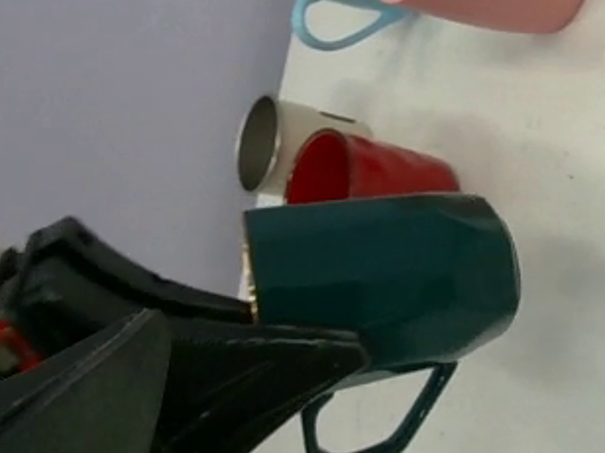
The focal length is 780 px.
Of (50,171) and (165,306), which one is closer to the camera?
(165,306)

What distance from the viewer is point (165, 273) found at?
31.39 inches

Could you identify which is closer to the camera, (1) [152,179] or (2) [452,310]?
(2) [452,310]

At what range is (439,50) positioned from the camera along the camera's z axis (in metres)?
0.529

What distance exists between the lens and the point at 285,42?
0.803 metres

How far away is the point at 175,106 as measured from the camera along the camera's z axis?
2.525ft

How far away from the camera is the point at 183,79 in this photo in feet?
2.520

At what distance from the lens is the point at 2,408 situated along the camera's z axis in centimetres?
9.8

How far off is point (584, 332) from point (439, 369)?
10.1 cm

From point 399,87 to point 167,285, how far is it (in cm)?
31.5

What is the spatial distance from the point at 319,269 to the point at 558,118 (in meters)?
0.198

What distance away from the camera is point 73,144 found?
0.738 metres

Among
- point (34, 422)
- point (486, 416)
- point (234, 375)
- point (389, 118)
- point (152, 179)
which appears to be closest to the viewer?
point (34, 422)

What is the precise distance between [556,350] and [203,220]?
1.556ft

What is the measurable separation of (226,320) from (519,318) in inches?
7.67

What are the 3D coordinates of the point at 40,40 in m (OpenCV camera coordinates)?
(-0.229, -0.165, 0.710)

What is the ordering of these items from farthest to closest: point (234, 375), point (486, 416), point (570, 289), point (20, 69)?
point (20, 69) > point (486, 416) > point (570, 289) > point (234, 375)

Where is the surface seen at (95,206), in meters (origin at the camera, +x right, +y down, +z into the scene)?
(-0.194, -0.019, 0.759)

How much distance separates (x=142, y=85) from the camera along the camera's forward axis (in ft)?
2.471

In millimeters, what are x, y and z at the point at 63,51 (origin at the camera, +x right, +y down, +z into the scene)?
(-212, -157, 720)

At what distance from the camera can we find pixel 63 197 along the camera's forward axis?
0.745 meters

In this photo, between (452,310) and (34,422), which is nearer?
(34,422)

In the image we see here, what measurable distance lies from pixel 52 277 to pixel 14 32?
1.635 ft
